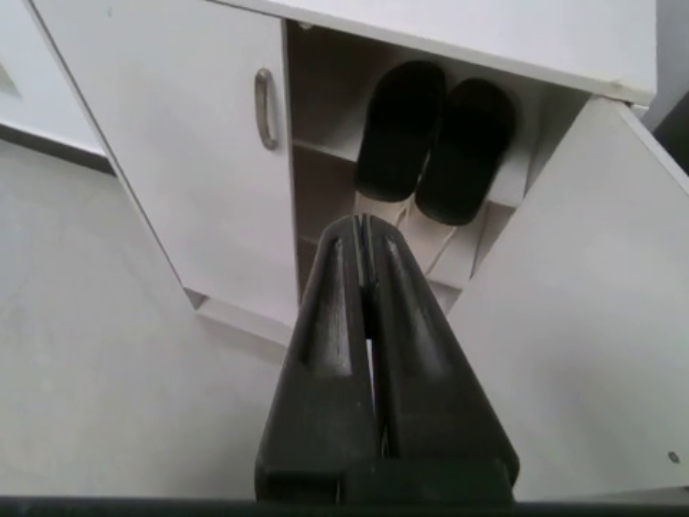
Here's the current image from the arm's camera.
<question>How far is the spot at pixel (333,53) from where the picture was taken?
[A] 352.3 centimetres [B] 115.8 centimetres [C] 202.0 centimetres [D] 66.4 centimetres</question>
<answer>[D] 66.4 centimetres</answer>
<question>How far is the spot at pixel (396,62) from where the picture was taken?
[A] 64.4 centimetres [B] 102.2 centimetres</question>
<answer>[A] 64.4 centimetres</answer>
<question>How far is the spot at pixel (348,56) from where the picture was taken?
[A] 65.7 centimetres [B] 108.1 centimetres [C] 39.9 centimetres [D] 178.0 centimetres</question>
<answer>[A] 65.7 centimetres</answer>
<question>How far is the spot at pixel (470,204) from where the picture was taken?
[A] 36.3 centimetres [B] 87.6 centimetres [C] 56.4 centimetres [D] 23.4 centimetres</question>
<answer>[C] 56.4 centimetres</answer>
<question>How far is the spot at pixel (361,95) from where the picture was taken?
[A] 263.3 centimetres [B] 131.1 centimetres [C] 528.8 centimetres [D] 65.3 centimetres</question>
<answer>[D] 65.3 centimetres</answer>
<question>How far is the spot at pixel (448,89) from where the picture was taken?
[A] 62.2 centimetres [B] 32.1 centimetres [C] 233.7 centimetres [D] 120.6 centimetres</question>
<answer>[A] 62.2 centimetres</answer>
